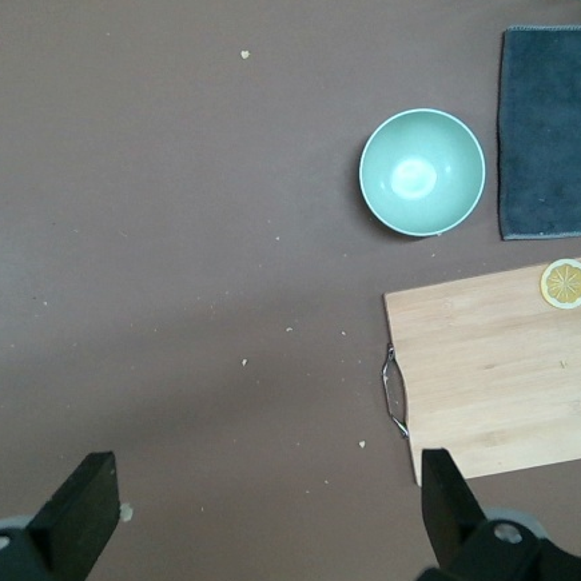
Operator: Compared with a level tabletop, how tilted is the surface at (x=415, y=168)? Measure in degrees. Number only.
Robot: 5
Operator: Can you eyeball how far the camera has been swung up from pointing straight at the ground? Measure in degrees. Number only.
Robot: 7
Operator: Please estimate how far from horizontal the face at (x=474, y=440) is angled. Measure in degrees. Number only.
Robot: 0
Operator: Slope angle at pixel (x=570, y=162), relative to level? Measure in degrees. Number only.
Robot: 0
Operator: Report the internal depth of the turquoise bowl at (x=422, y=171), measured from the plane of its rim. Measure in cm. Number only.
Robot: 3.5
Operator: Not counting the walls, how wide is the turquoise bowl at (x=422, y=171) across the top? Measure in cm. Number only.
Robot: 12.5
